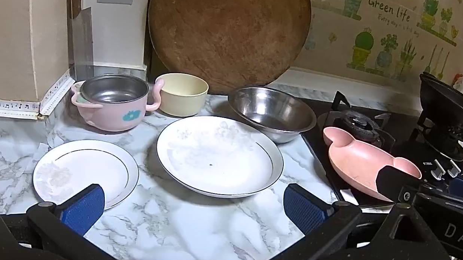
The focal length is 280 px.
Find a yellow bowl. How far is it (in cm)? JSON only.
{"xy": [177, 85], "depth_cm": 62.7}
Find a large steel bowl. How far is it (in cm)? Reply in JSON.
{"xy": [273, 112], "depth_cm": 62.2}
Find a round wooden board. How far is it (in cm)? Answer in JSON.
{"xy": [230, 9], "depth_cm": 57.5}
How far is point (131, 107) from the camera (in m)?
0.463
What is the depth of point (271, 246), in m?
0.326
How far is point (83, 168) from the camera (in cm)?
39.8
